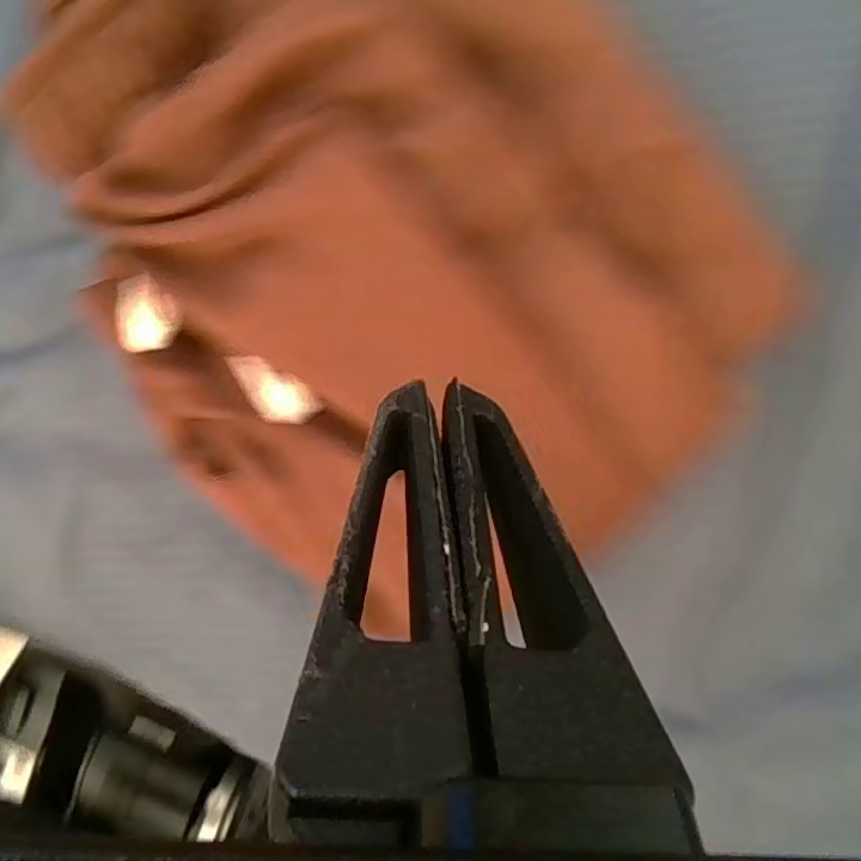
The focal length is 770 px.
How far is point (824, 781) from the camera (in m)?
0.29
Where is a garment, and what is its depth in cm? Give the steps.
Position in the image: (410, 187)
Edges: (86, 291), (795, 291)
Size in pixels = 795 - 86 = 709 px
Actual size ≈ 27.9 cm
Depth = focal length × actual size / size in pixels = 770 × 27.9 / 709 = 30.3 cm
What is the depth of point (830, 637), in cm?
28.5
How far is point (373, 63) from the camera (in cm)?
28.1
